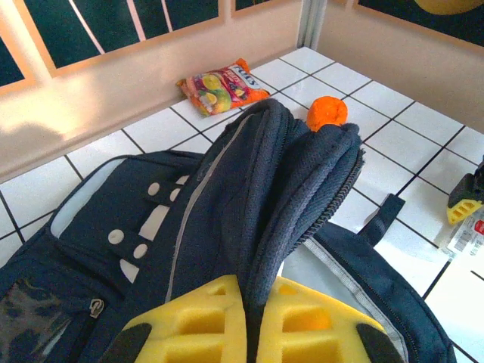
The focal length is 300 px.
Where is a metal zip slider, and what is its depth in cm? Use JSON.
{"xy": [96, 306], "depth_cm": 29.4}
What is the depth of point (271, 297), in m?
0.075
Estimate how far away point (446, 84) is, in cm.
59.5
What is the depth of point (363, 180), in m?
0.462
